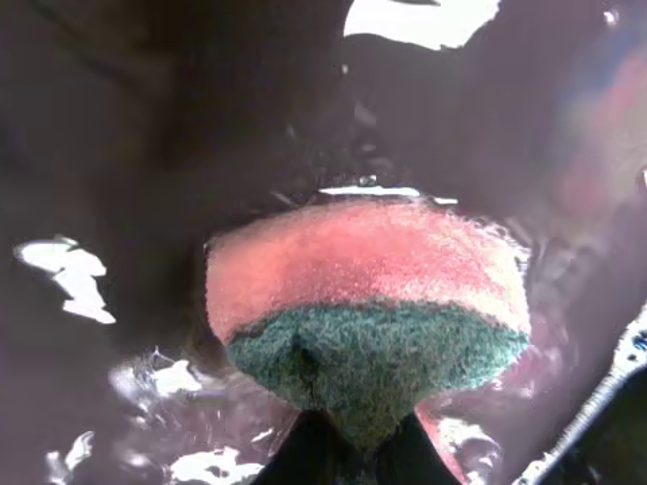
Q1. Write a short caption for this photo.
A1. Gripper pinching a pink and green sponge

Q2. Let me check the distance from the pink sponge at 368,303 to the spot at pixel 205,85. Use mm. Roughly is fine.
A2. 38 mm.

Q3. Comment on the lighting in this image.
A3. Dim overall, with harsh, overexposed glare spots

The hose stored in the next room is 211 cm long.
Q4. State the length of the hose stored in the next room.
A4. The hose is 211 cm long.

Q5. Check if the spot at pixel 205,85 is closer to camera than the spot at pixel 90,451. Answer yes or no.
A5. Yes.

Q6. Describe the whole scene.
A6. A sponge with a pink side and a rough green side is pinched by dark gripper fingers at the bottom of the view. Behind it is a dark, shiny surface with bright white reflections and what look like wet patches. A pale edge runs diagonally across the lower right corner.

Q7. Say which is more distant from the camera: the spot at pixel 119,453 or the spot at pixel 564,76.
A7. The spot at pixel 119,453.

